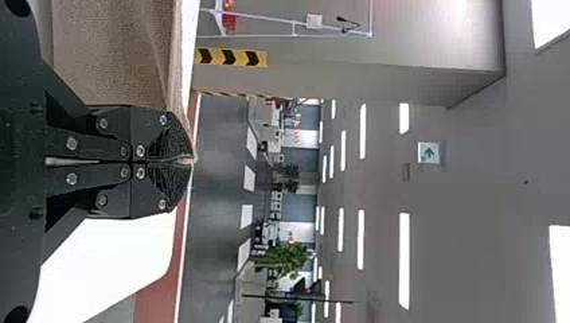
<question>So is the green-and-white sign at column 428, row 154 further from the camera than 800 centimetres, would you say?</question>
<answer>no</answer>
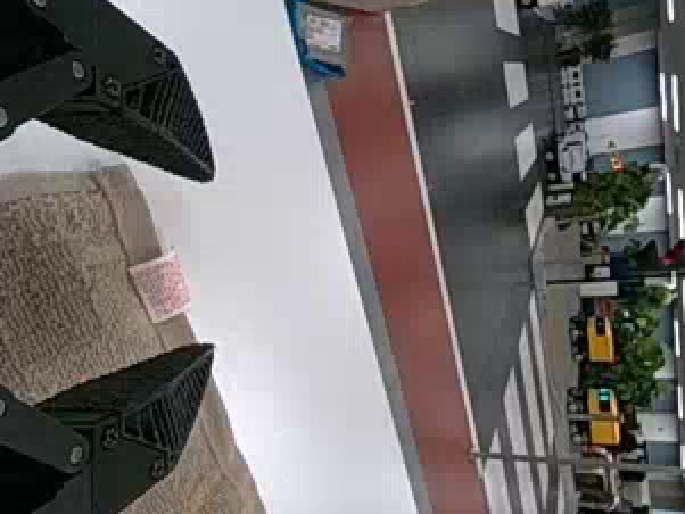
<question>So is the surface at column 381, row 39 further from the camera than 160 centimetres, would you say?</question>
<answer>yes</answer>
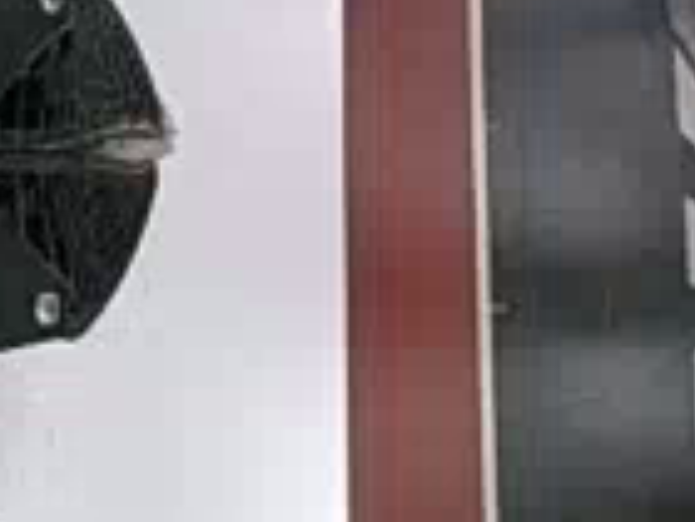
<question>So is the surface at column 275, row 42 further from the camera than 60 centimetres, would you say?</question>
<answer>no</answer>
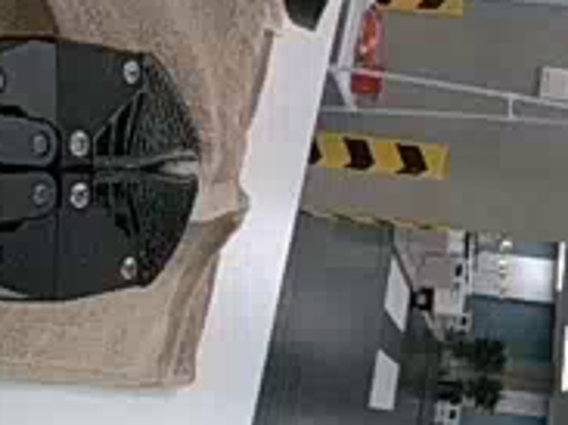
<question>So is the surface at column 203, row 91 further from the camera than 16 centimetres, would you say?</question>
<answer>yes</answer>
